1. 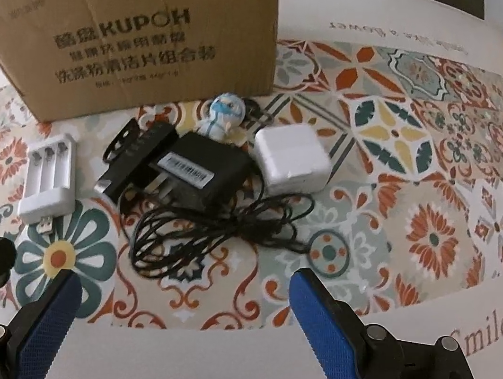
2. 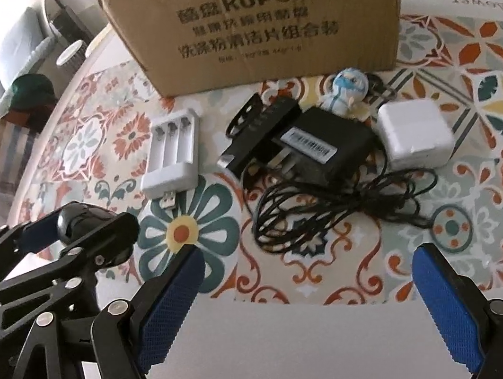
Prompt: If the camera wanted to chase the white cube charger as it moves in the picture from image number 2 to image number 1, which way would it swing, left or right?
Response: left

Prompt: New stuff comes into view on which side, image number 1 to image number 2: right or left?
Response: left

